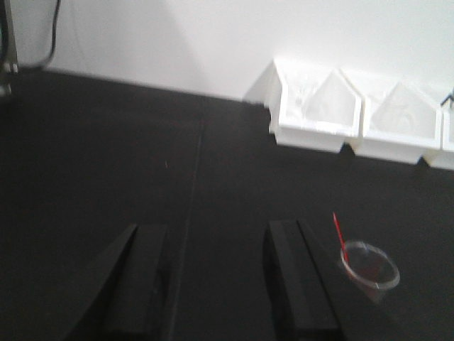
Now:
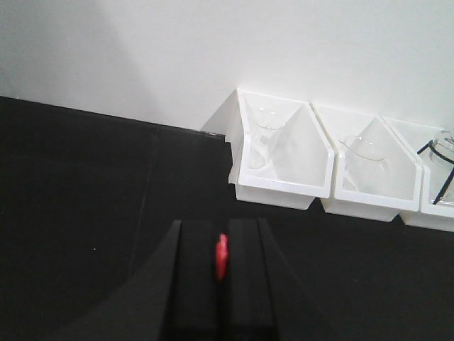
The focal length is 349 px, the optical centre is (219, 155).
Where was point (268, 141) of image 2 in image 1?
[302, 104]
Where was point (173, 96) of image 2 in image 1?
[219, 68]
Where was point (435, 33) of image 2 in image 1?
[447, 0]
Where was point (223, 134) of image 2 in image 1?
[262, 102]
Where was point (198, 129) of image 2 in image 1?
[241, 98]
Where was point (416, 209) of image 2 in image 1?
[438, 146]
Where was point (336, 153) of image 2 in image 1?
[363, 99]
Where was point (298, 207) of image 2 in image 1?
[331, 149]
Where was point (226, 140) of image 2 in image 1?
[265, 105]
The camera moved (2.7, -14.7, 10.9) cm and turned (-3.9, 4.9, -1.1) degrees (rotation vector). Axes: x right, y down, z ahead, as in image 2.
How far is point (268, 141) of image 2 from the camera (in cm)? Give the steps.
Same point in image 1: (302, 104)
Lens distortion: small
Corrected for the turn = (302, 104) rotated by (3.9, -4.9, 1.1) degrees = (273, 82)
Shift in y = 82 - 141 = -59 px
Pixels from centre = 82 - 155 = -73 px
Depth = (focal length * move down - pixels from centre * move ahead) / shift = (349 * (-14.7) - (-73) * 10.9) / (-59) = (-5130.3 - (-795.7)) / (-59) = -4334.6 / (-59) = 73.5 cm
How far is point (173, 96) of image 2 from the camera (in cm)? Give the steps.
Same point in image 1: (219, 68)
Lens distortion: small
Corrected for the turn = (219, 68) rotated by (3.9, -4.9, 1.1) degrees = (191, 42)
Shift in y = 42 - 96 = -54 px
Pixels from centre = 42 - 155 = -113 px
Depth = (focal length * move down - pixels from centre * move ahead) / shift = (349 * (-14.7) - (-113) * 10.9) / (-54) = (-5130.3 - (-1231.7)) / (-54) = -3898.6 / (-54) = 72.2 cm
